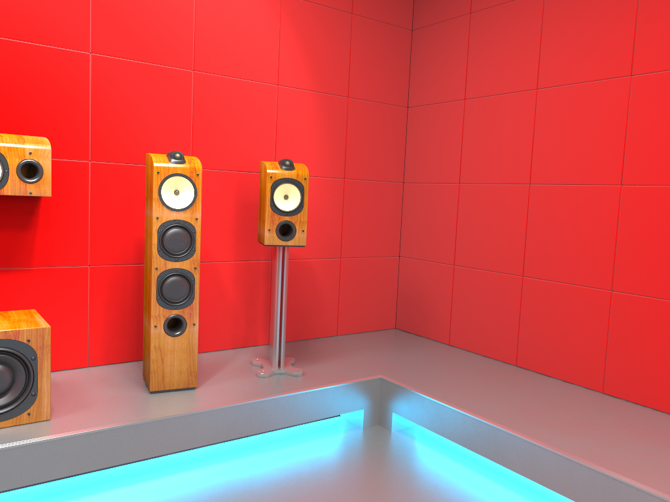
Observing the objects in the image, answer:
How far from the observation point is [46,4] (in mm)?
2574

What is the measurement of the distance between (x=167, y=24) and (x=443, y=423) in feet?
7.63

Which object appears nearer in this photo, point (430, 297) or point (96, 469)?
point (96, 469)

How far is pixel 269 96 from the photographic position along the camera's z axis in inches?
128

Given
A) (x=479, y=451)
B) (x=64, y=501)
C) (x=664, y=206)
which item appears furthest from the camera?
(x=664, y=206)

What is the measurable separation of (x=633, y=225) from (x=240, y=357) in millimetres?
2054

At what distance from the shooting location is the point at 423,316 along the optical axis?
3.79 meters

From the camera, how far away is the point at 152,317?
2476 mm

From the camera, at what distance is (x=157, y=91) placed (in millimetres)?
2896

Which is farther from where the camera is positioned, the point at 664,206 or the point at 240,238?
the point at 240,238

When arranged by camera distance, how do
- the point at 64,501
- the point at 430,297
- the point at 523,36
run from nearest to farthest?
the point at 64,501 → the point at 523,36 → the point at 430,297

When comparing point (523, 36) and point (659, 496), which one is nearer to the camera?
point (659, 496)

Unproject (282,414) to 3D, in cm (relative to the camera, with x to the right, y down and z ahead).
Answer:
(-23, 73, 258)

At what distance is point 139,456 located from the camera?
87.3 inches

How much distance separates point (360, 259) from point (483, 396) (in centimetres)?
135

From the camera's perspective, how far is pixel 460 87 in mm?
3495

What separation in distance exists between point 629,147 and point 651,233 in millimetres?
408

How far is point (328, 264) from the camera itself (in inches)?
143

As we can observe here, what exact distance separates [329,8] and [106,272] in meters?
1.98

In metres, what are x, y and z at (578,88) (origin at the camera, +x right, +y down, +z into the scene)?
(1.21, -0.80, 2.87)

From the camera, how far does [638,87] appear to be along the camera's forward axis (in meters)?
2.63

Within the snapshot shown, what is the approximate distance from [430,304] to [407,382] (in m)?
0.99

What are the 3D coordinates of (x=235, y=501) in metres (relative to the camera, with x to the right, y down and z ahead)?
(-0.37, 0.92, 2.14)
